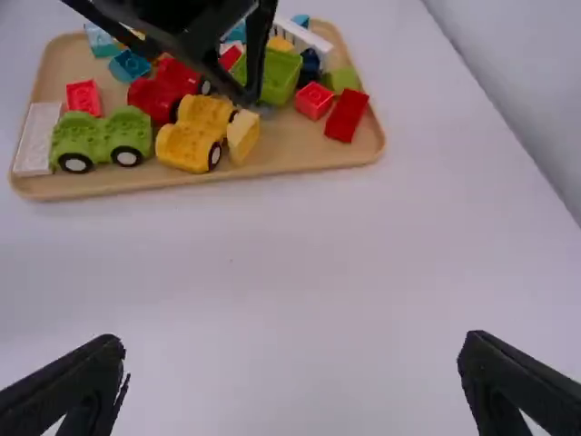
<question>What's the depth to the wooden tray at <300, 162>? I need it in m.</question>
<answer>About 0.376 meters.</answer>
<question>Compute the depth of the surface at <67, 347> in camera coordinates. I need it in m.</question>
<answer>About 0.269 meters.</answer>
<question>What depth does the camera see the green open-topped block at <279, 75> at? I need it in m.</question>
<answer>About 0.396 meters.</answer>
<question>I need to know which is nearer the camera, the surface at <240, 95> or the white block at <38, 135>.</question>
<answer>The surface at <240, 95>.</answer>
